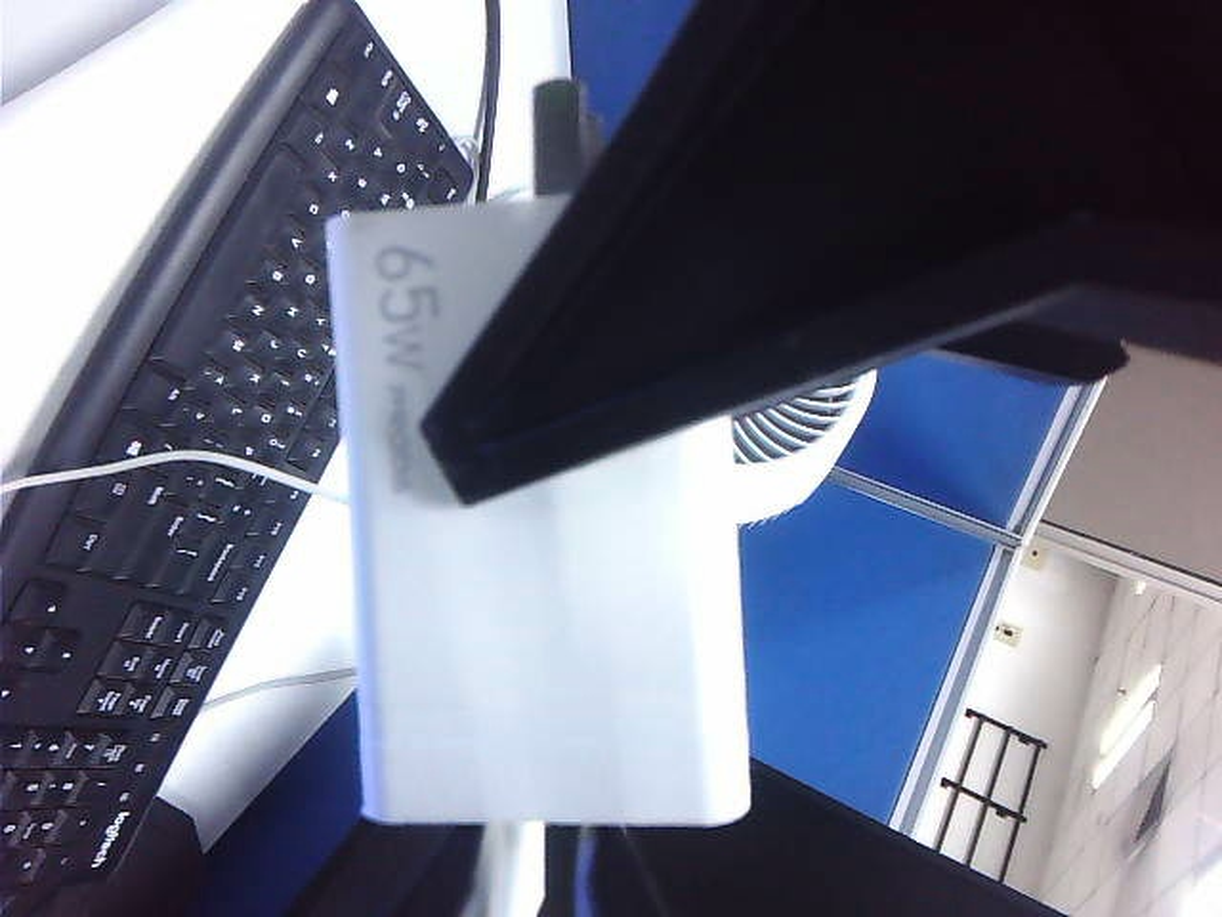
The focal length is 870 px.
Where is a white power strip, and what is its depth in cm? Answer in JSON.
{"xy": [548, 629], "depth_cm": 9.3}
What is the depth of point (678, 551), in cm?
9.4
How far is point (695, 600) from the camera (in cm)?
9.4
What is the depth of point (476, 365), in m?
0.089
